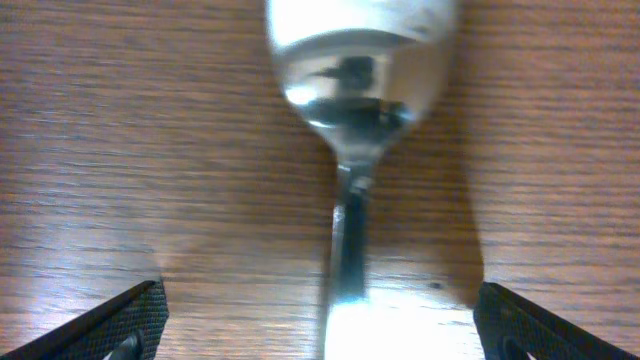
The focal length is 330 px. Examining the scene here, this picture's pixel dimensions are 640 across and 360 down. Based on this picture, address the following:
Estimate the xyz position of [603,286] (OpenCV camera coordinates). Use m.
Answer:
(0.088, 0.033, 0.099)

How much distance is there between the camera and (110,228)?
0.309 ft

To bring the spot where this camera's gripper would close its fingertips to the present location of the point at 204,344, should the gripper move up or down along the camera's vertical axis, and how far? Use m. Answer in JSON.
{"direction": "down", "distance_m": 0.018}

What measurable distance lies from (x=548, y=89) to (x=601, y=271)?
0.193 ft

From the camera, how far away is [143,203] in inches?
3.66

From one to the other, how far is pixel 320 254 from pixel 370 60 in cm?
5.6

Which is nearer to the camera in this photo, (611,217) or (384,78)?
(384,78)

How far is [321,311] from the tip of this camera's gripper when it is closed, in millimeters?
8

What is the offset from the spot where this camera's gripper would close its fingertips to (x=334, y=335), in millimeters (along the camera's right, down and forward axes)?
(6, 14, 7)

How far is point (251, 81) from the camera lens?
87mm

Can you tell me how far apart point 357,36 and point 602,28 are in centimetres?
7.0

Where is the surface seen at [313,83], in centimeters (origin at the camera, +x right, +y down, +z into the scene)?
(-0.1, -2.1, 7.1)

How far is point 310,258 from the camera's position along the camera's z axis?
9.7 cm

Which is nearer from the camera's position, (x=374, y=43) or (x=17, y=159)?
(x=374, y=43)

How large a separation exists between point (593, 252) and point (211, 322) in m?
0.119

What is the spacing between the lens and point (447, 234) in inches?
3.77

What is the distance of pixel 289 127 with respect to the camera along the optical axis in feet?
0.292

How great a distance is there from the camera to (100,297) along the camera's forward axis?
0.099 metres

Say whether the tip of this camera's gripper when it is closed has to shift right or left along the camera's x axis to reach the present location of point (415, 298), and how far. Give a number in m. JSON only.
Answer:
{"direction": "right", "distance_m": 0.030}

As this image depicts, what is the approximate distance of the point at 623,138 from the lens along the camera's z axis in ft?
0.297

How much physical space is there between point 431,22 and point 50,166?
107 mm

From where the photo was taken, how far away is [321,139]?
3.54 inches

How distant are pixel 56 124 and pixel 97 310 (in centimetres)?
5.2

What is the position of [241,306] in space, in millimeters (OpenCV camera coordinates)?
(-23, 39, 99)

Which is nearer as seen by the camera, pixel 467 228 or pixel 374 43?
pixel 374 43
